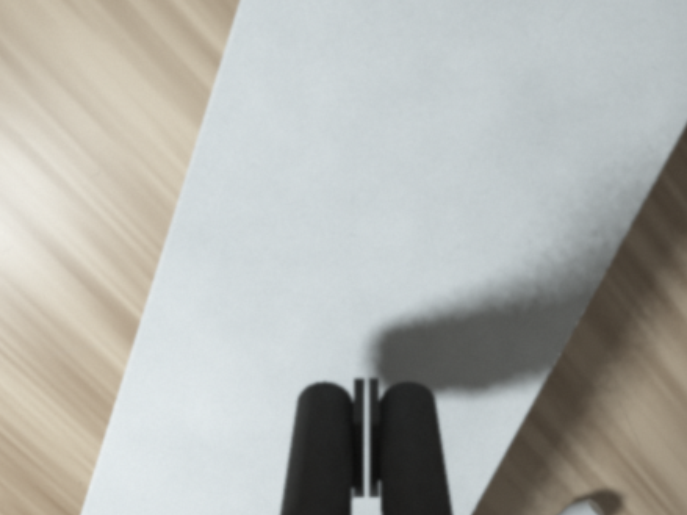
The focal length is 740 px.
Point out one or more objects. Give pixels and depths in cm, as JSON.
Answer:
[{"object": "box", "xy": [381, 212], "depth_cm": 16.8}]

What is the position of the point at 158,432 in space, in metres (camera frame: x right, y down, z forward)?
(-0.048, 0.045, 0.195)

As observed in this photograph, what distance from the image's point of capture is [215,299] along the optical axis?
17.9 centimetres

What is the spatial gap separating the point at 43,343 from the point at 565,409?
17.7 centimetres

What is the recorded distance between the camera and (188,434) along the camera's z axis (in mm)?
194

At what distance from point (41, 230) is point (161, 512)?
0.10 meters

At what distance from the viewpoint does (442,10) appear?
15.0 cm

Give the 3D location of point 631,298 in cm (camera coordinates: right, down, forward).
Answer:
(9.1, 1.3, 23.3)

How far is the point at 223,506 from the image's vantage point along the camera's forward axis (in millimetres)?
203

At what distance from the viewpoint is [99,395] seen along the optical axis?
0.26 meters

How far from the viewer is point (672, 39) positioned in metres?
0.15

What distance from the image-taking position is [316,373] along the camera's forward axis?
0.18 metres

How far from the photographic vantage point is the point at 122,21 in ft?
0.68
